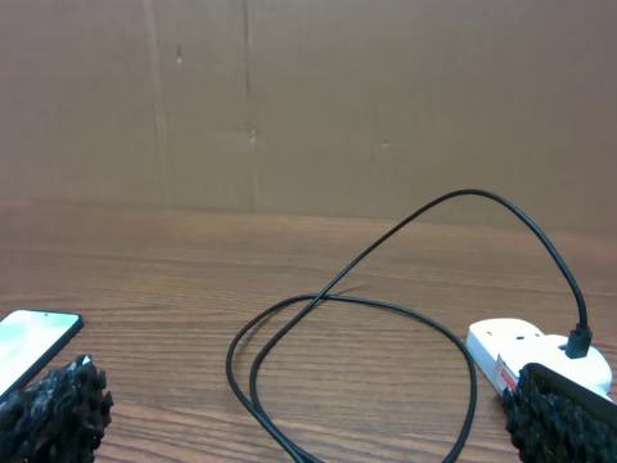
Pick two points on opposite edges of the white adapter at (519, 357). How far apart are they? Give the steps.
True span: about 9.9 cm
Edge pixels: (471, 355), (606, 361)
Span in pixels = sqrt((606 - 471)^2 + (361 - 355)^2) = 135 px
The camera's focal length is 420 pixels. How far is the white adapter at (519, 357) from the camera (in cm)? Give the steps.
Distance from the camera = focal length * true span / span in pixels = 420 * 9.9 / 135 = 30.8 cm
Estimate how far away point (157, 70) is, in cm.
58.9
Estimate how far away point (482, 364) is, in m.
0.348
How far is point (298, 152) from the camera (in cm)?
60.9
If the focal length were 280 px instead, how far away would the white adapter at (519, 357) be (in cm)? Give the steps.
Distance from the camera = focal length * true span / span in pixels = 280 * 9.9 / 135 = 20.5 cm
